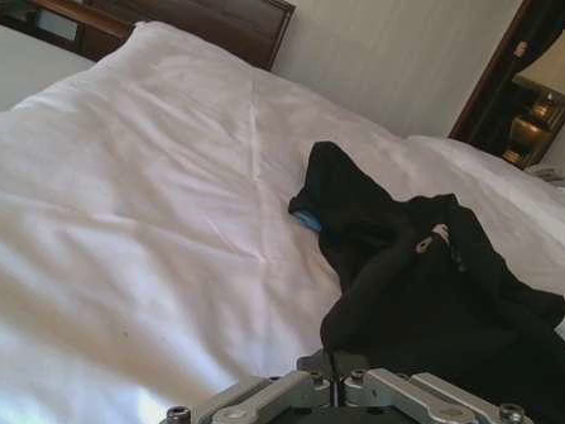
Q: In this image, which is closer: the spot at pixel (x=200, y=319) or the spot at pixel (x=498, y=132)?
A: The spot at pixel (x=200, y=319)
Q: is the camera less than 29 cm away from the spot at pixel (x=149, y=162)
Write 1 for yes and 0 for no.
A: 0
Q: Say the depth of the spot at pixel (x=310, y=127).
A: About 114.5 cm
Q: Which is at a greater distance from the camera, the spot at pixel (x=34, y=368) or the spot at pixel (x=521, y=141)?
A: The spot at pixel (x=521, y=141)
